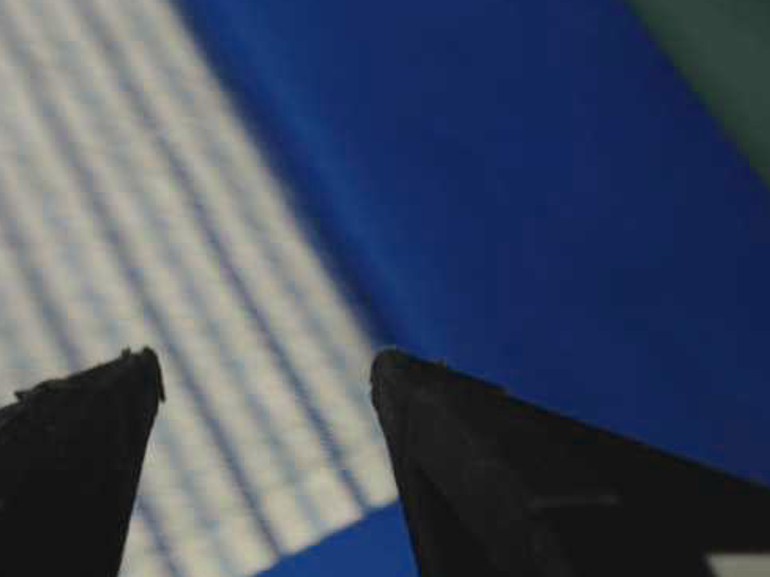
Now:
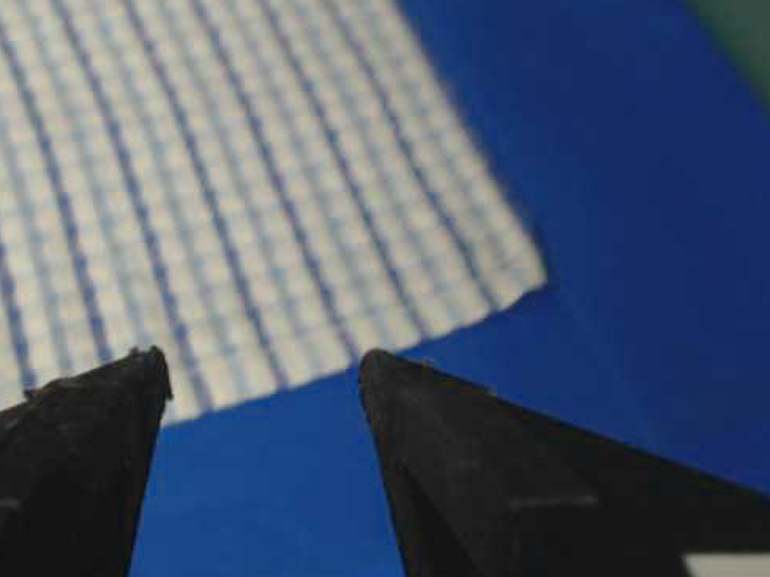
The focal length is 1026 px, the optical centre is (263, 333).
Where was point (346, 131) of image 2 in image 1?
[241, 233]
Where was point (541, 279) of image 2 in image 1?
hidden
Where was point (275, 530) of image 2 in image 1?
out of view
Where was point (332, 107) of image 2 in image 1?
[221, 202]
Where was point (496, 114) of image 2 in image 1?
[427, 180]
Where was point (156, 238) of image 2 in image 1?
hidden
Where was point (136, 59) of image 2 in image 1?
out of view
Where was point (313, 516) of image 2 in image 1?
out of view
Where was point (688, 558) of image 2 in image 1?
on the gripper
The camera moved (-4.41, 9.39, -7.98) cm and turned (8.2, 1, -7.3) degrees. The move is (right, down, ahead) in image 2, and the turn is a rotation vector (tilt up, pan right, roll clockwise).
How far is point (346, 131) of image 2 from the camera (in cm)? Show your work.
Match in image 1: (241, 233)
Lens distortion: small
With the camera's turn undone = (241, 233) rotated by (-8.2, -1, 7.3) degrees = (227, 377)
Disparity in y = 377 - 131 = 246 px
Pixels from centre = 377 - 333 = 44 px
Depth = (focal length × move down - pixels from centre × move ahead) / disparity = (1026 × 9.39 - 44 × (-7.98)) / 246 = (9634.14 - (-351.12)) / 246 = 9985.26 / 246 = 40.6 cm
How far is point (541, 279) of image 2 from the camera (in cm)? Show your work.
Match in image 1: hidden, so can't triangulate
Depth ≈ 38.1 cm
